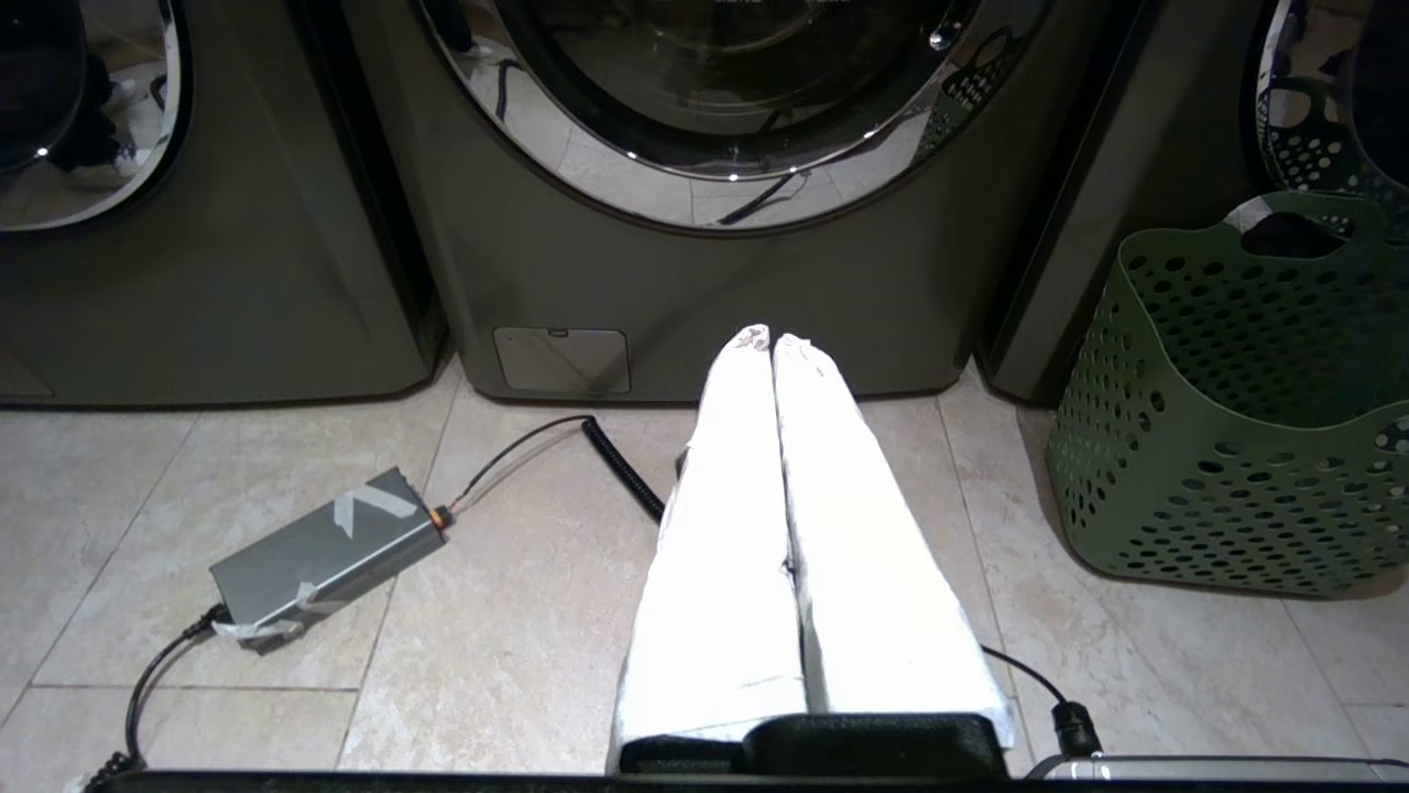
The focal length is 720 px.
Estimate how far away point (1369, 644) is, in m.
0.759
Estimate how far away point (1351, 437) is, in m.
0.562
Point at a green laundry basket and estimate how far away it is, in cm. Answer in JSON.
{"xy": [1230, 444], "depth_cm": 59.2}
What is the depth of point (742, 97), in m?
0.658
